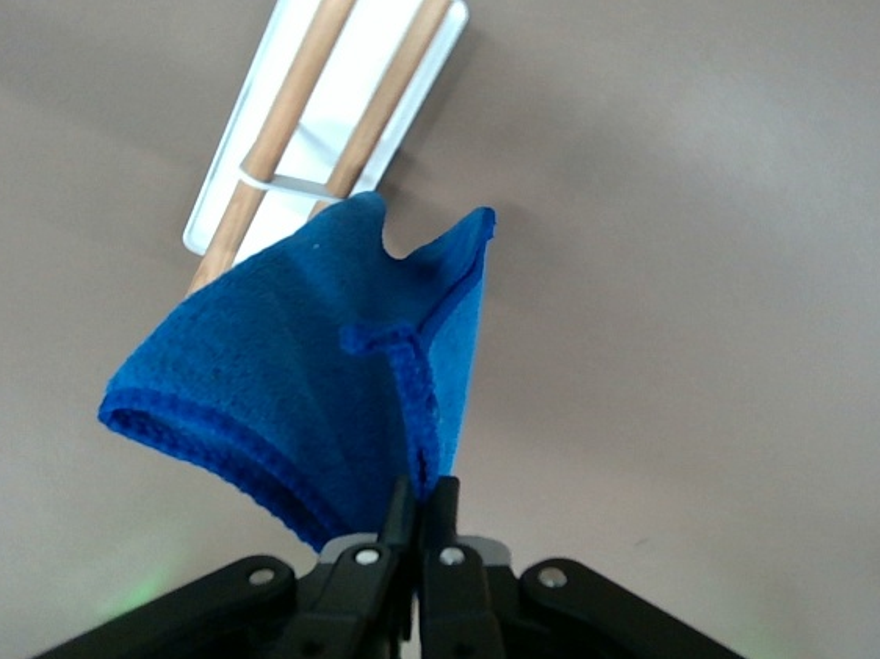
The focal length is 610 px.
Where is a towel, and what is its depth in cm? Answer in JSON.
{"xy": [309, 376], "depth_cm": 17.2}
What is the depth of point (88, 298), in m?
0.46
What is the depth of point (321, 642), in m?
0.09
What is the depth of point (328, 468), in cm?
15.6
